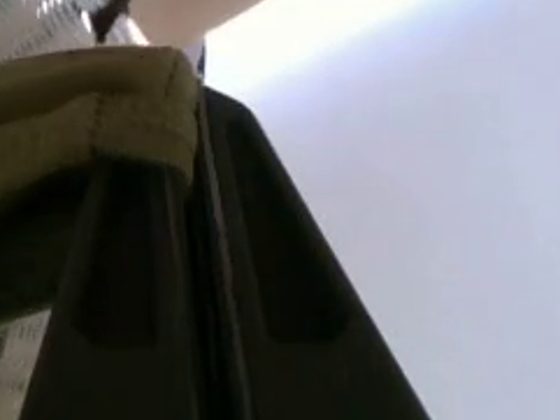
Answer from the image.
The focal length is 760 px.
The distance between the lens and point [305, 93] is 0.90 m.
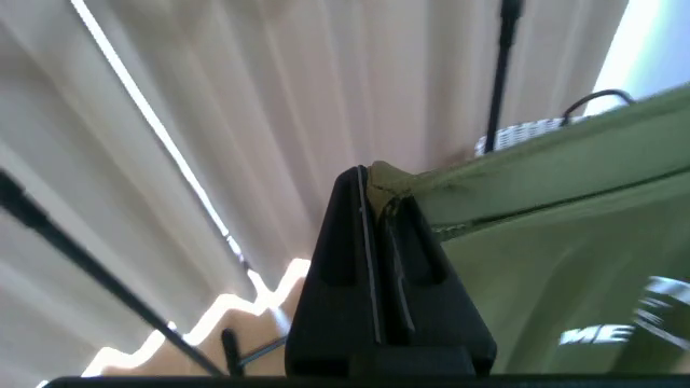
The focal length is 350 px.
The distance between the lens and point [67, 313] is 0.90 m.
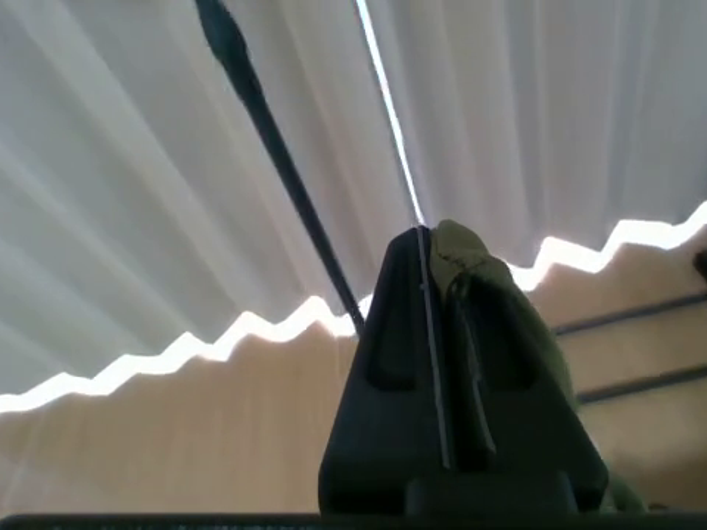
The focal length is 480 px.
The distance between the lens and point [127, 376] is 1.32 m.
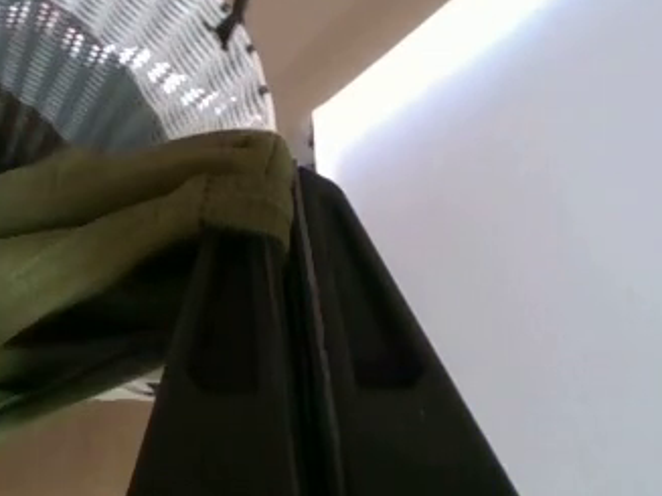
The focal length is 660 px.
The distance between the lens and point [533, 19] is 0.85 m.
